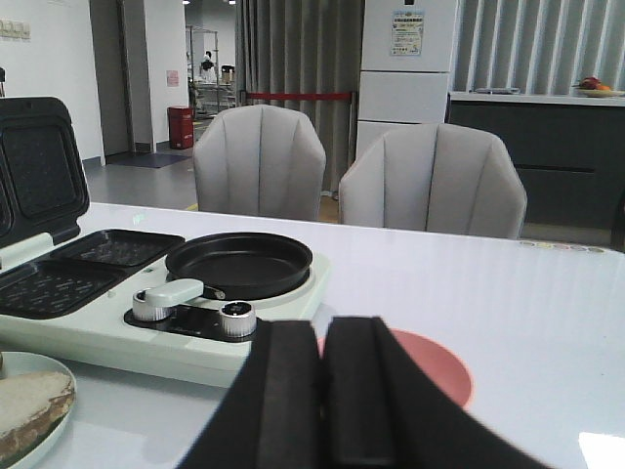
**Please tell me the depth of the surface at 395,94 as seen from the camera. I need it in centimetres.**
316.4 cm.

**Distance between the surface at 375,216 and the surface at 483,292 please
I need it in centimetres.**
approx 68.6 cm

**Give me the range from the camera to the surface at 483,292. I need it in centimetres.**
It's about 66.0 cm away.

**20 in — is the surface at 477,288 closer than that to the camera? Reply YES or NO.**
NO.

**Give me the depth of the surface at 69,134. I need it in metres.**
It's 0.658 m away.

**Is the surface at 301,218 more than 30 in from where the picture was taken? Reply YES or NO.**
YES.

